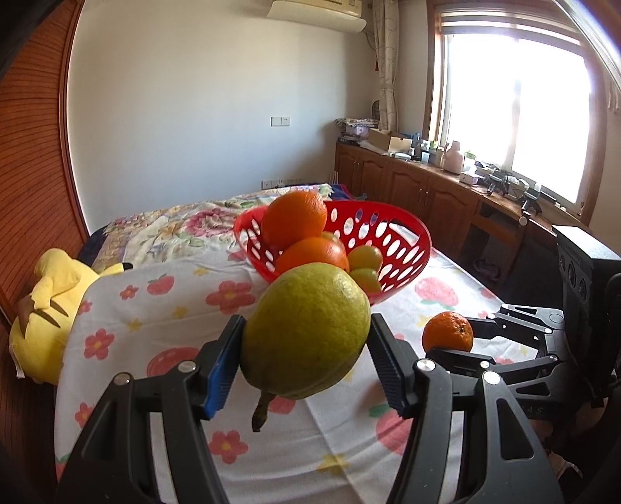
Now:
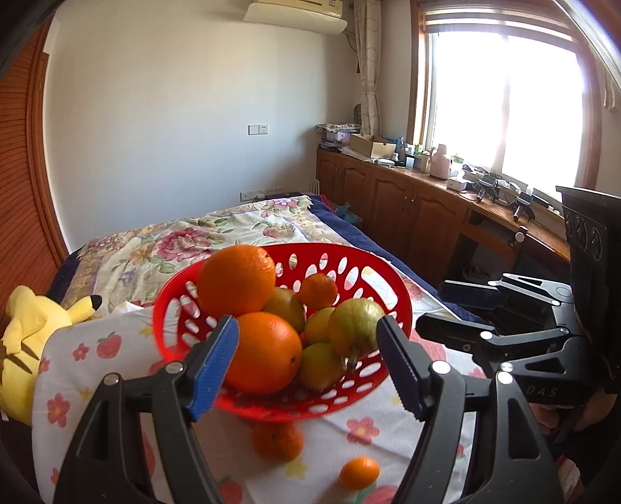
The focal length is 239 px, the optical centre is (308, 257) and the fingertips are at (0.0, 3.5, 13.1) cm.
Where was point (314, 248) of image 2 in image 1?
[351, 205]
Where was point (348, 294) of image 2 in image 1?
[378, 240]
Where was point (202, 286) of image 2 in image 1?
[266, 222]
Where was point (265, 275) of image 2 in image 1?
[321, 212]
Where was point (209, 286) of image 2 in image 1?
[277, 217]
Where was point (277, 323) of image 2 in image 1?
[332, 244]
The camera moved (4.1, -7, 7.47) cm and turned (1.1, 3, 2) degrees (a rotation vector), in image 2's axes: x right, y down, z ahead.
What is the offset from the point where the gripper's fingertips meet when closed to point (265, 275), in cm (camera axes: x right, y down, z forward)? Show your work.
In image 1: (321, 212)
Lens distortion: small
Without the rotation = (321, 212) rotated by (-1.1, -3, -2) degrees = (307, 217)
Shift in y = 217 - 275 = -58 px
Pixels from centre = 217 - 257 = -40 px
Depth = (focal length × move down - pixels from centre × move ahead) / shift = (239 × (-7) - (-40) × 7.47) / (-58) = (-1673 - (-298.8)) / (-58) = -1374.2 / (-58) = 23.7 cm
Right of the camera = (x - centre x) × depth / focal length = (265 - 308) × 23.7 / 239 = -4.3 cm
Down from the camera = (y - centre y) × depth / focal length = (275 - 257) × 23.7 / 239 = 1.8 cm
From the fingertips = (right, down, depth) - fingertips = (-4.3, 1.8, 23.7) - (0.0, 3.5, 13.1) = (-4.3, -1.7, 10.6) cm
Between the fingers? no
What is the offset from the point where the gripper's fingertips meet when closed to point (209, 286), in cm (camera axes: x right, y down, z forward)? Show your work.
In image 1: (277, 217)
Lens distortion: small
Without the rotation = (277, 217) rotated by (-1.1, -3, -2) degrees = (263, 223)
Shift in y = 223 - 286 = -63 px
Pixels from centre = 223 - 257 = -34 px
Depth = (focal length × move down - pixels from centre × move ahead) / shift = (239 × (-7) - (-34) × 7.47) / (-63) = (-1673 - (-253.98)) / (-63) = -1419.02 / (-63) = 22.5 cm
Right of the camera ≈ -10.0 cm
Down from the camera ≈ 2.9 cm
From the fingertips = (right, down, depth) - fingertips = (-10.0, 2.9, 22.5) - (0.0, 3.5, 13.1) = (-10.0, -0.6, 9.4) cm
Between the fingers? no
